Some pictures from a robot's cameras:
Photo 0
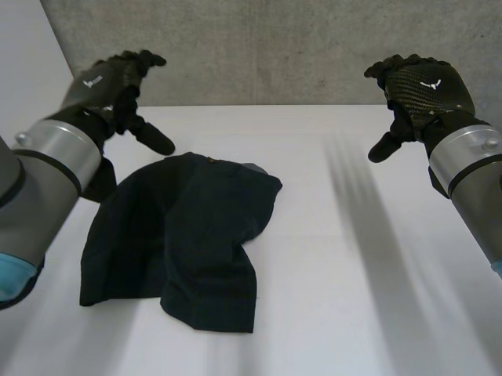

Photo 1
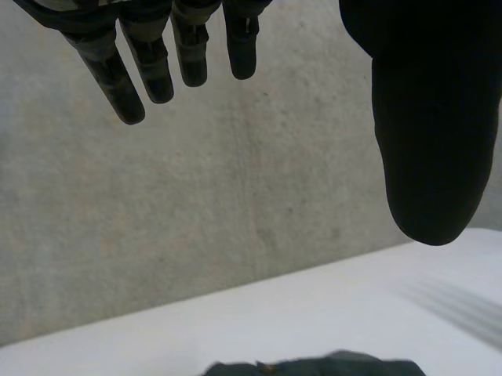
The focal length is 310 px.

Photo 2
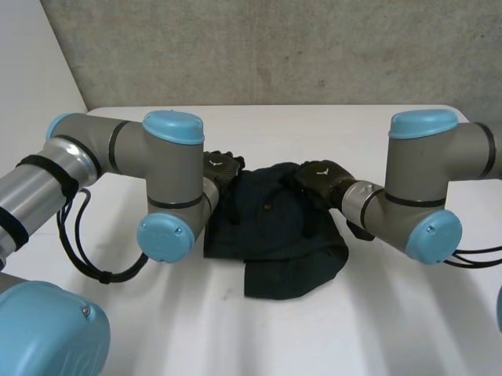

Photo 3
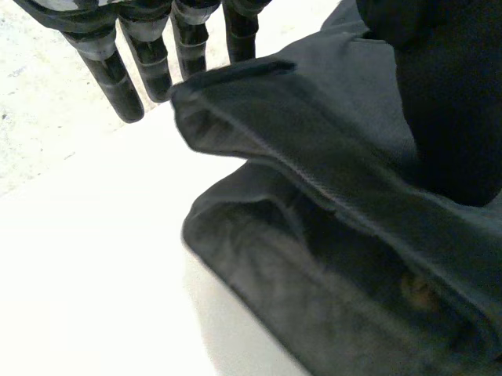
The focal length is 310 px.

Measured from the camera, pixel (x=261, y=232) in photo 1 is 0.72 metres away.
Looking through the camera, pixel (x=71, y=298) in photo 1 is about 0.62 metres away.
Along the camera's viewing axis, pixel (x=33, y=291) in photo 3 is 0.32 metres out.
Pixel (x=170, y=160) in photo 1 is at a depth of 0.65 metres.
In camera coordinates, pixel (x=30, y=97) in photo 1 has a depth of 0.57 metres.
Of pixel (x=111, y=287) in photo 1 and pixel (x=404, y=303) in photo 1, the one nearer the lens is pixel (x=404, y=303) in photo 1.
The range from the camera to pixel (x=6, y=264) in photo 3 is 0.36 metres.
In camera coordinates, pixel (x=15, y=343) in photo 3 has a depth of 0.28 metres.
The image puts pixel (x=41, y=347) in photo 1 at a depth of 0.57 metres.
